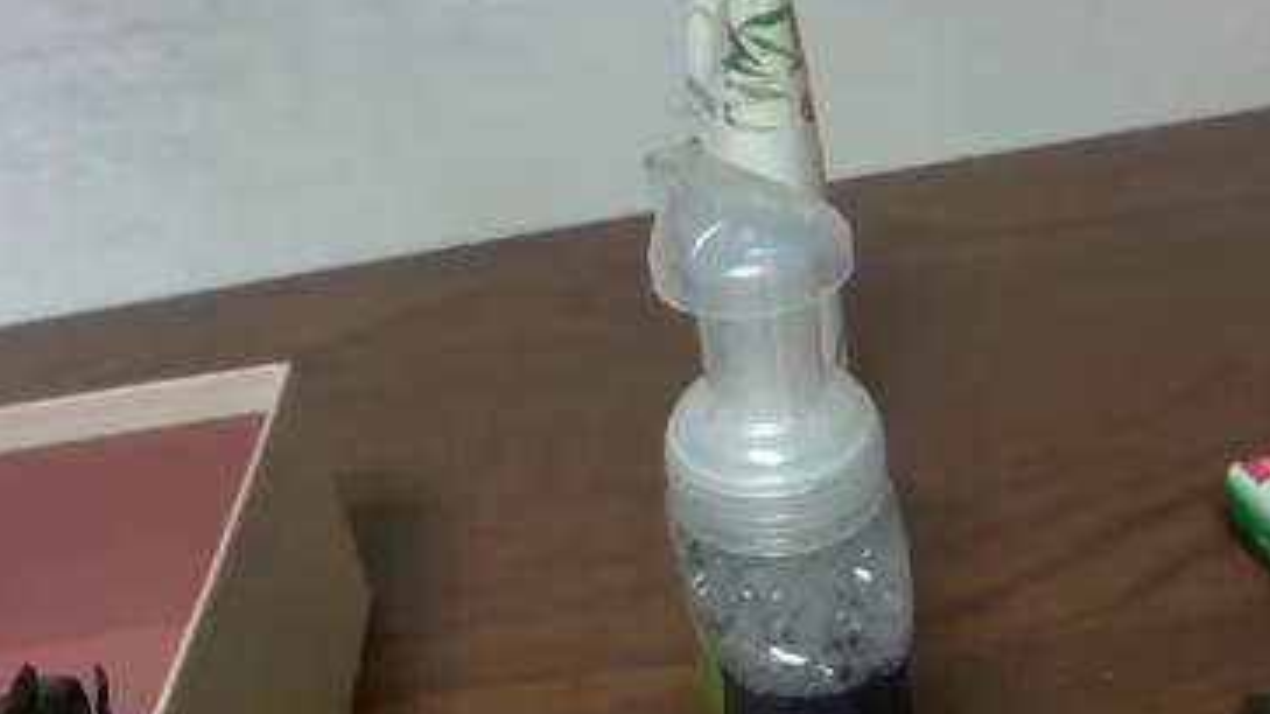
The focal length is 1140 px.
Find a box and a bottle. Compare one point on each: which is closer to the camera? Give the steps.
Box: pixel (85, 530), depth ≈ 35.1 cm
Bottle: pixel (778, 477), depth ≈ 19.3 cm
Depths: 19.3 < 35.1
Closer: bottle
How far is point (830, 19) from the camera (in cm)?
56.5
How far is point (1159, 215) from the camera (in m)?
0.541
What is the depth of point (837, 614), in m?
0.199
